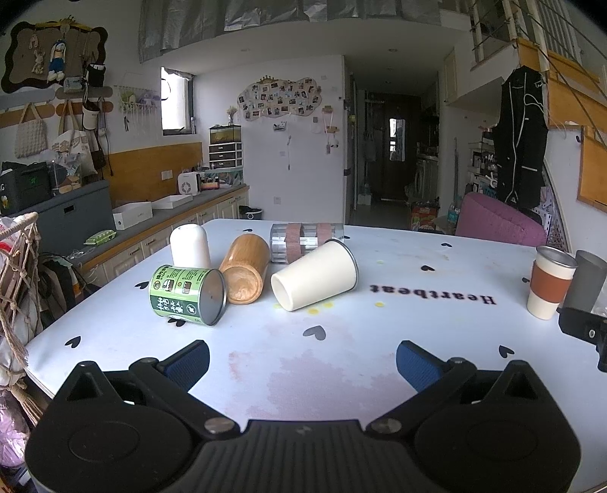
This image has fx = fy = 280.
How much distance lies between the white cup at (190, 247) and pixel (319, 109), point to point (feet)? Round it. If it isn't there, say 'none'. Around 9 ft
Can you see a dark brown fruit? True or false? False
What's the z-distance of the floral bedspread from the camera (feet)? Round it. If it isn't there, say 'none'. none
How far is the green tin from me, looking through this camera (feet)? Round it. If it isn't there, say 'none'. Around 1 ft
